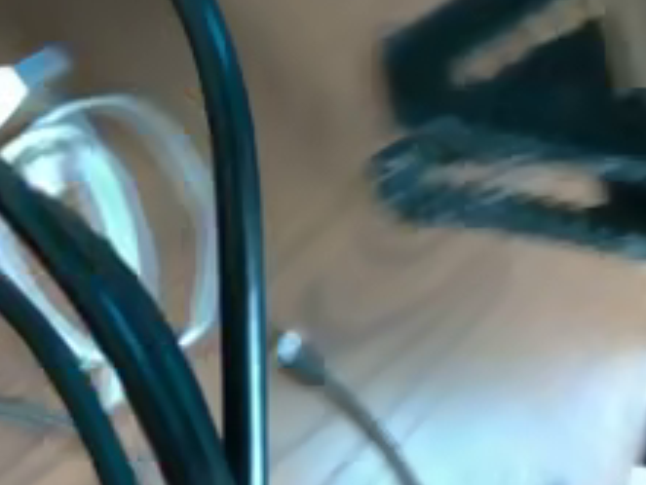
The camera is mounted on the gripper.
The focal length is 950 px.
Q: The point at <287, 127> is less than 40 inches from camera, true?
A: Yes.
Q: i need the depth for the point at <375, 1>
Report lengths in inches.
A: 26.1 inches.
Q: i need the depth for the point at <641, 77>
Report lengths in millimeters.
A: 154 millimeters.
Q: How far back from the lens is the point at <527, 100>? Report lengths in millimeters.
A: 157 millimeters.
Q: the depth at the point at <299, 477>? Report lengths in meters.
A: 0.424 meters.
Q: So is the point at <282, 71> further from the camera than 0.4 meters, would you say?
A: Yes.
